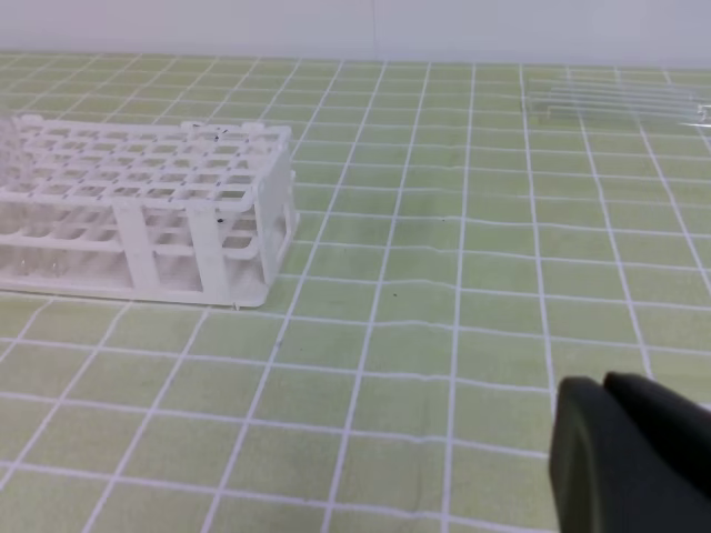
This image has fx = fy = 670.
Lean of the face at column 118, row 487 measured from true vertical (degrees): 90°
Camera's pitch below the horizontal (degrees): 34°
